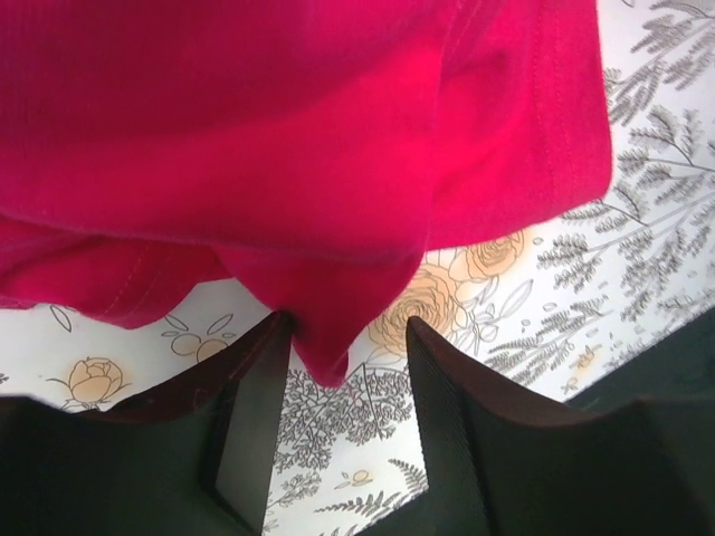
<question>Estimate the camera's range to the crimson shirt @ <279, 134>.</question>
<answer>That's 9.3 cm.</answer>
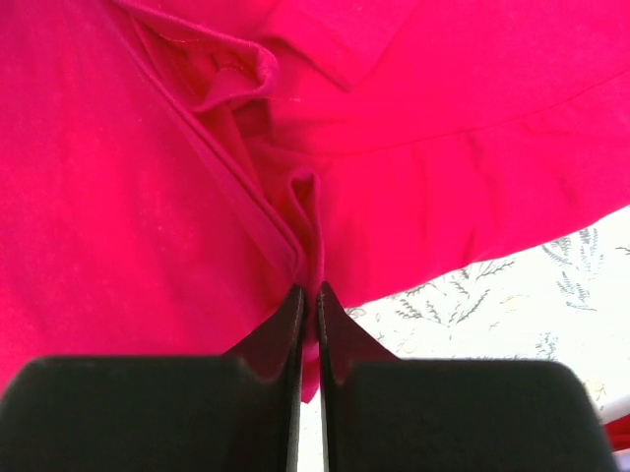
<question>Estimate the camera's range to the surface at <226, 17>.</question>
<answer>That's 17.0 cm.</answer>
